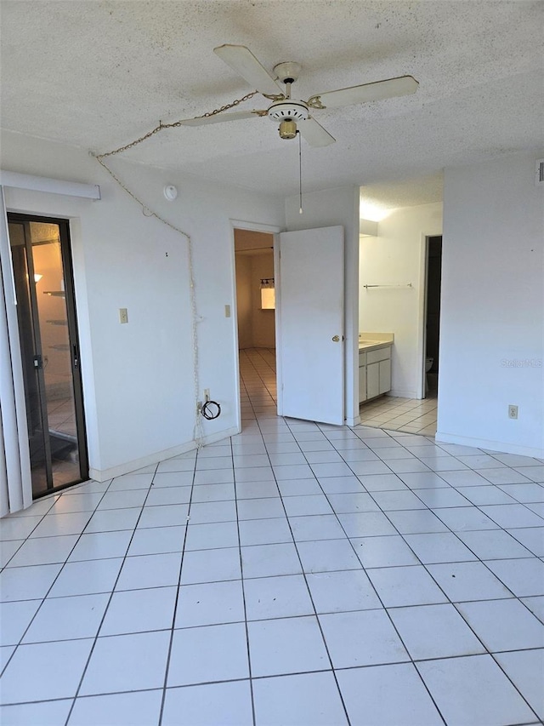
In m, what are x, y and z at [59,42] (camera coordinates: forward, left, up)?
(1.78, 0.85, 1.28)

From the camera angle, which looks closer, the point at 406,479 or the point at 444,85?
the point at 444,85

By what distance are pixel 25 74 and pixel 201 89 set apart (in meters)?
0.79

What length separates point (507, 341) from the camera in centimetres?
359

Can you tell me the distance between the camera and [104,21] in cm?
166

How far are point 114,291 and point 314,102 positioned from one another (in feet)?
6.47

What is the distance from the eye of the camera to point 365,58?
1.96 metres

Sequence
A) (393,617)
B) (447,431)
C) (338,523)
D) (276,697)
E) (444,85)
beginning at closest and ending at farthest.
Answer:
(276,697), (393,617), (444,85), (338,523), (447,431)

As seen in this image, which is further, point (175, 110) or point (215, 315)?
point (215, 315)

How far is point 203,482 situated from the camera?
3256mm

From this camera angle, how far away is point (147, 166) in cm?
342

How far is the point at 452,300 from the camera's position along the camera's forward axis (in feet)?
12.5

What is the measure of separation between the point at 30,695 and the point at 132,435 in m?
2.02

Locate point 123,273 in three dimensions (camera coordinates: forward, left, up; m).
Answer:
(3.30, 1.10, 0.66)

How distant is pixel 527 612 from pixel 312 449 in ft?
7.10

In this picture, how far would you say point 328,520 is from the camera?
2.64m

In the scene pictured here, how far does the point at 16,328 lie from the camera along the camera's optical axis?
8.75ft

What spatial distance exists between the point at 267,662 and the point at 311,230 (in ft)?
12.2

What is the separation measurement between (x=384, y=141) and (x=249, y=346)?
8.20 meters

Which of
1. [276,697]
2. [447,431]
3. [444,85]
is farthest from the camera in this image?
[447,431]

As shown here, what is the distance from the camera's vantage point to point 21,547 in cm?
242

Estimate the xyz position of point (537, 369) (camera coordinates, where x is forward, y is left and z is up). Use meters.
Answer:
(3.48, -2.08, -0.05)

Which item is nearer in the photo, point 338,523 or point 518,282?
point 338,523
